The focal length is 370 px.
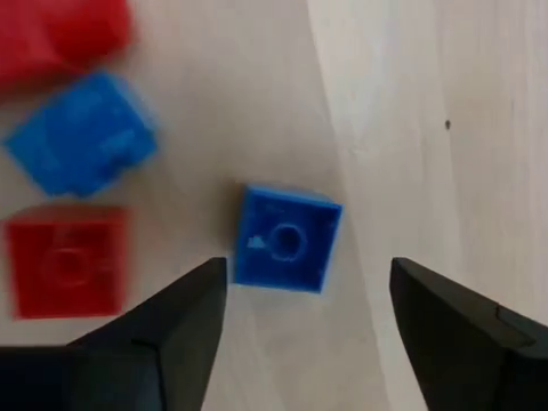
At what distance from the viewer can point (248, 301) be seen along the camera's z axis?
0.153 metres

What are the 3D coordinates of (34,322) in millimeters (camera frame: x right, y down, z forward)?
(-93, 46, 141)

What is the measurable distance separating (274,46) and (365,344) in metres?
0.133

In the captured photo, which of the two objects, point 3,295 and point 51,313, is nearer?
point 51,313

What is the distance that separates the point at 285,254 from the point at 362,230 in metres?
0.041

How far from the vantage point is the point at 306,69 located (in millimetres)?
137

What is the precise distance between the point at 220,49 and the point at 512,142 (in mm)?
127

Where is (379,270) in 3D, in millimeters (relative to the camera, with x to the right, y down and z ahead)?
(46, 28, 160)

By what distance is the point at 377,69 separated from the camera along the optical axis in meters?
0.141

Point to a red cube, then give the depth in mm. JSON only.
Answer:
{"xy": [65, 262], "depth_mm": 116}

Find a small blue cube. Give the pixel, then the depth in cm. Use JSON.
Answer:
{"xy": [287, 238], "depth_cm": 13.2}

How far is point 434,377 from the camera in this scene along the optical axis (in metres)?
0.080

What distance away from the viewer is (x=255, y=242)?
130 mm

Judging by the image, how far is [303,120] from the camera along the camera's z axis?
14.1cm

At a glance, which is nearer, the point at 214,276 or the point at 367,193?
the point at 214,276

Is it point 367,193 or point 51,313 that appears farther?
point 367,193

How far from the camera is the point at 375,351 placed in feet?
0.553

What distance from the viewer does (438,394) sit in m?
0.079
